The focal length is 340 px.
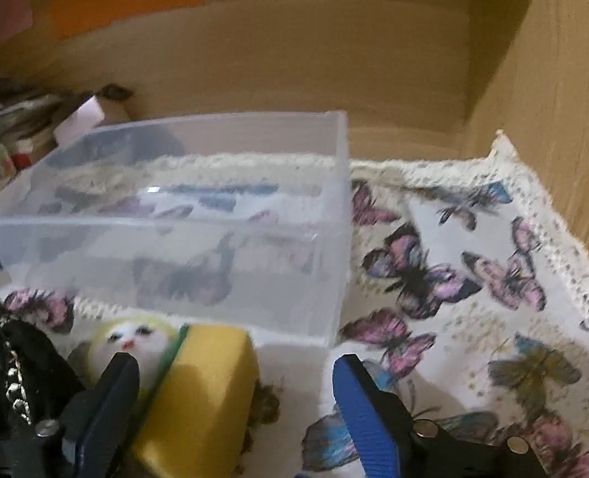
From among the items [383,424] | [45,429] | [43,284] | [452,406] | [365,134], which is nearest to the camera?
[45,429]

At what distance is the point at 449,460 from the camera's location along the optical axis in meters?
0.063

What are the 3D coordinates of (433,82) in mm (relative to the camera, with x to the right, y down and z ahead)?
(178, -194, 365)

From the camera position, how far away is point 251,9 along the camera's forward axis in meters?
0.324

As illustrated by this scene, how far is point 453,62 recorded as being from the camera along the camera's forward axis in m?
0.348

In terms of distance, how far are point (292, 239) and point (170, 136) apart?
0.670 ft

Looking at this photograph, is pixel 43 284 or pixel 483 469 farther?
pixel 43 284

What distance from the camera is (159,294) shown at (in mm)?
179

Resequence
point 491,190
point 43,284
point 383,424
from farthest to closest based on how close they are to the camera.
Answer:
point 491,190 > point 43,284 > point 383,424

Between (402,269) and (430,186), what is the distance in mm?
129

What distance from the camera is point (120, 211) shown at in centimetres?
29.0

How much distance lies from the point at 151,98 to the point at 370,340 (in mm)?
375

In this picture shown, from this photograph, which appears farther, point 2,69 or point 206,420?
point 2,69

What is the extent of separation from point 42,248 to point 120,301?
0.204ft

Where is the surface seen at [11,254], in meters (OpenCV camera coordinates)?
(-0.197, 0.005, 0.179)

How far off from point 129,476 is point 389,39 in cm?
44.9

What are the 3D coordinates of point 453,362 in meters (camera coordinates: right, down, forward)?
(0.087, 0.062, 0.160)

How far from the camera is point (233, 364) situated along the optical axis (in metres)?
0.121

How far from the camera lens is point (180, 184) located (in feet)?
1.074

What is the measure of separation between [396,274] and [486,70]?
11.08 inches

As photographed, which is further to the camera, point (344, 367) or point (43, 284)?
point (43, 284)

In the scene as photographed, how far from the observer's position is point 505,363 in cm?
15.8

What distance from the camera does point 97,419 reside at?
6.5 cm
